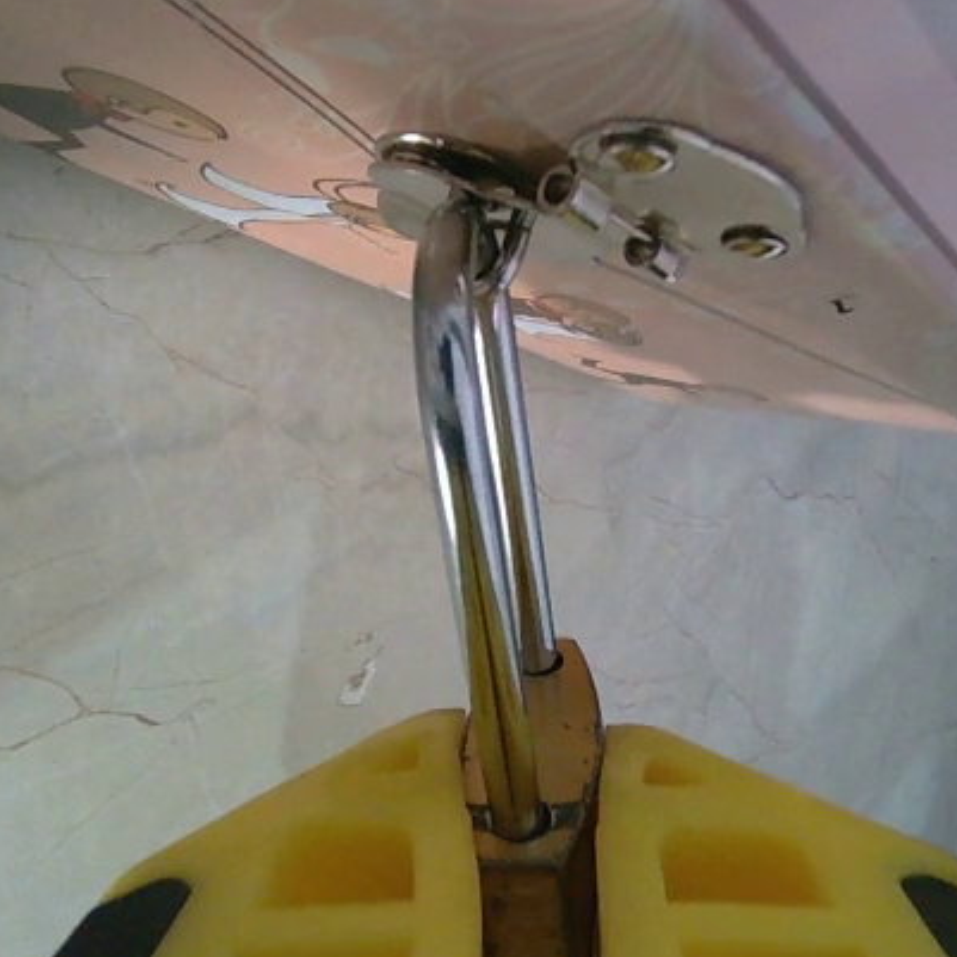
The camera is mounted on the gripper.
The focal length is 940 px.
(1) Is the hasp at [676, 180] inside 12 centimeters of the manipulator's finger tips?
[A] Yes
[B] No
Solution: A
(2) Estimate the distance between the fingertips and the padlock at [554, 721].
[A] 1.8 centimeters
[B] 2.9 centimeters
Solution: A
